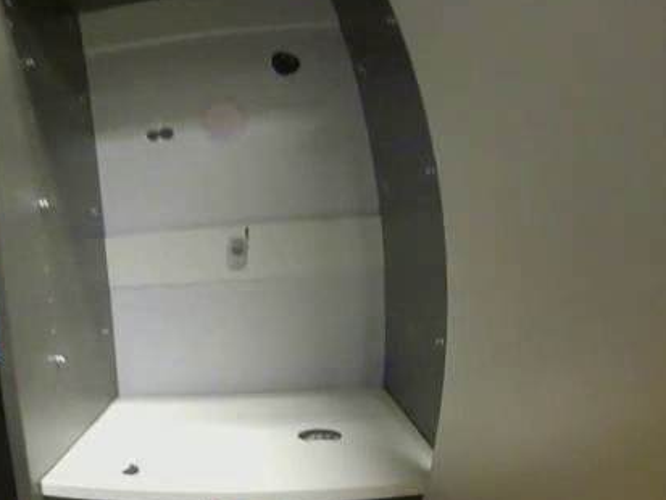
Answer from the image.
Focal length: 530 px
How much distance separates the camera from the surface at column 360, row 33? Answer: about 592 millimeters
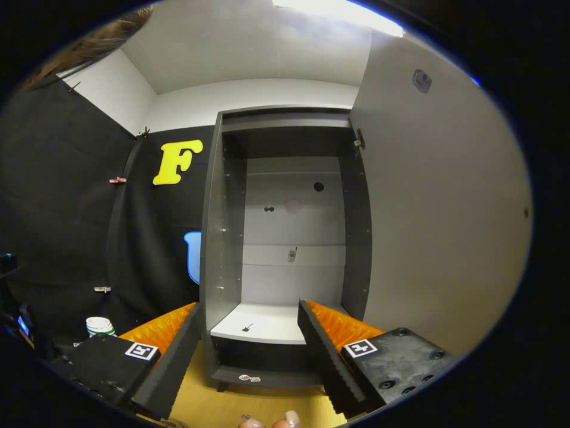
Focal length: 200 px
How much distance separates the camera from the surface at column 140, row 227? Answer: about 773 millimeters
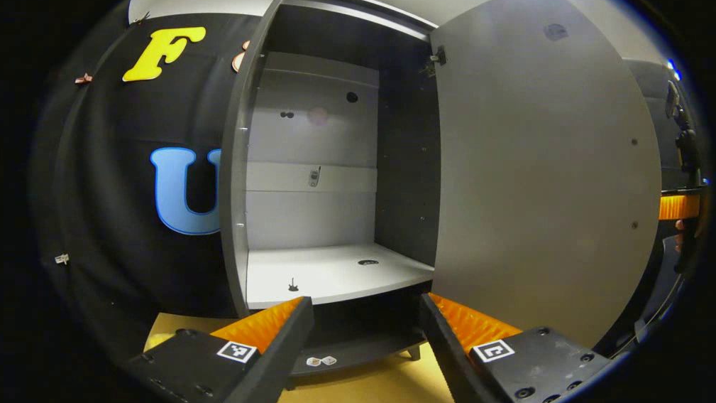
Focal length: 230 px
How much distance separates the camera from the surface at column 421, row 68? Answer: about 431 millimeters
